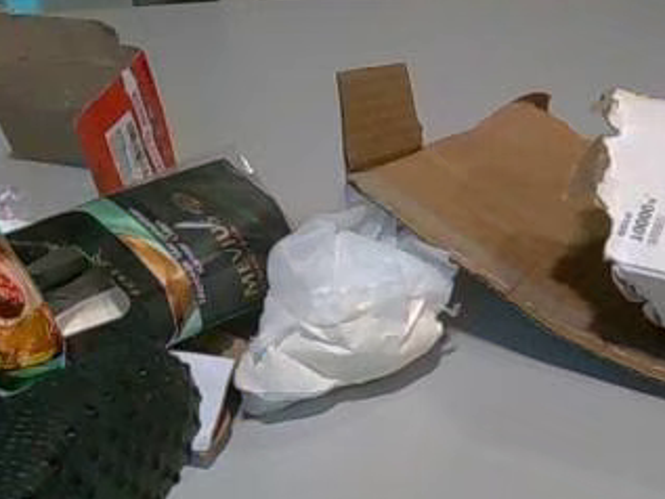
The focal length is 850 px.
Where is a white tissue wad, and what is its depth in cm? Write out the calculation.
Position in the image: (361, 292)
Edges: (261, 325), (450, 264)
Size in the image = √((450 - 261)² + (325 - 264)²) = 199 px
Actual size ≈ 5.3 cm
Distance from the camera = focal length · actual size / size in the image = 850 · 5.3 / 199 = 22.6 cm
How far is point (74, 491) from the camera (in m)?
0.072
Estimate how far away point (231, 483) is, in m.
0.192
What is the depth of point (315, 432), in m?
0.205
